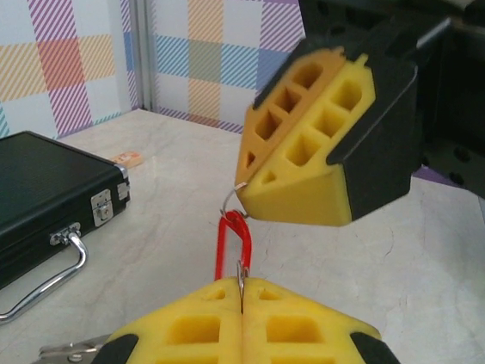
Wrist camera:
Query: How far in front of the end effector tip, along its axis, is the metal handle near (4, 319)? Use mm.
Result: approx. 133 mm
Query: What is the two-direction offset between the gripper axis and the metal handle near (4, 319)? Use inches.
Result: left by 7.9 in, down by 6.6 in
